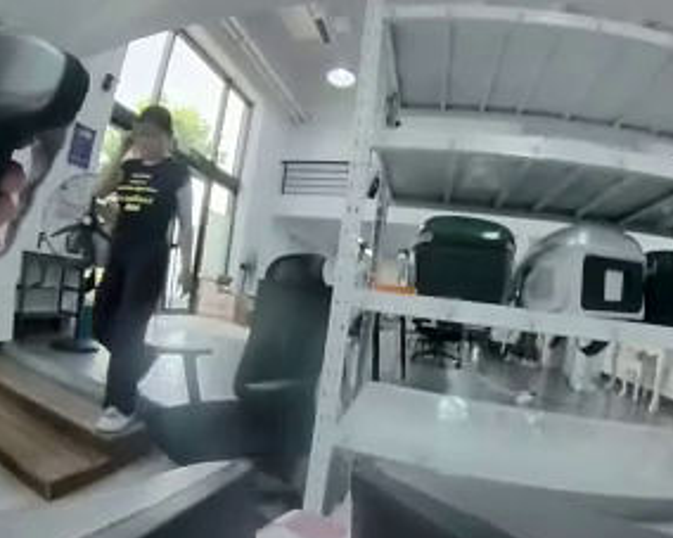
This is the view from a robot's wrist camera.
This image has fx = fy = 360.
**Question:** Give me the range from the camera to point (x=633, y=209).
A: 3.6 feet
B: 2.1 feet
C: 6.1 feet
D: 10.5 feet
**Answer:** A

**Question:** How much distance lies between point (x=633, y=209) and point (x=259, y=373), point to point?
A: 8.8 feet
B: 26.0 feet
C: 15.2 feet
D: 5.2 feet
**Answer:** D

**Question:** I'd like the distance from the camera to point (x=321, y=276).
A: 4.7 feet
B: 2.2 feet
**Answer:** A

**Question:** Point (x=432, y=415) to point (x=287, y=212), how far?
A: 47.0 feet
B: 29.4 feet
C: 18.3 feet
**Answer:** C

